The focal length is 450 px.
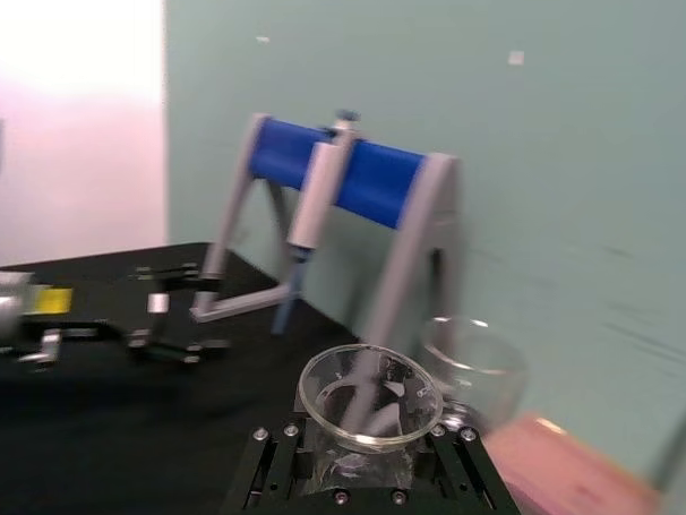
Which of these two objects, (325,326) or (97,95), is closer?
(325,326)

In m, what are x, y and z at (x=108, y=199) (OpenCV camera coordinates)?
(-0.536, -0.132, 1.008)

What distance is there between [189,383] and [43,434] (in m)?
0.13

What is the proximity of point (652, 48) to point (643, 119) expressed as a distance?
0.162 ft

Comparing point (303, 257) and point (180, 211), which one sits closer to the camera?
point (303, 257)

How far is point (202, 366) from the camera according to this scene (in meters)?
0.50

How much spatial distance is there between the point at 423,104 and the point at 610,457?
0.38 meters

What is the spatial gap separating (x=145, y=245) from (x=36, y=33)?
487 millimetres

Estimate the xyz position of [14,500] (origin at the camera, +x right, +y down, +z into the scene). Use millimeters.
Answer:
(-242, 179, 325)

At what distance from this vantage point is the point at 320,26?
579 millimetres

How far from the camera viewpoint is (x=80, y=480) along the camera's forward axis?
34.7 cm

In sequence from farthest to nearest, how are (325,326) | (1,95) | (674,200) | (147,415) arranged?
1. (1,95)
2. (325,326)
3. (147,415)
4. (674,200)

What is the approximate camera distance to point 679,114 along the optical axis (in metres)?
0.31

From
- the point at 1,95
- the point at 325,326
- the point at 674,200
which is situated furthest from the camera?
the point at 1,95

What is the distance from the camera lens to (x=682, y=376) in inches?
13.30

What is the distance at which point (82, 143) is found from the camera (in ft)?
3.06

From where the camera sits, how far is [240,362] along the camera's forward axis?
51.8 centimetres

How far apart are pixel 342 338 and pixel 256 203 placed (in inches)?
11.84

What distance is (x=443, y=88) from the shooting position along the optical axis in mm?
456

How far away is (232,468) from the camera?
378 mm

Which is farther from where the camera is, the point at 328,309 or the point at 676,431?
the point at 328,309

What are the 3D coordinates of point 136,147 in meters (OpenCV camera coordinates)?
(-0.468, -0.249, 1.001)

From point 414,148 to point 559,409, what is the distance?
0.986 feet
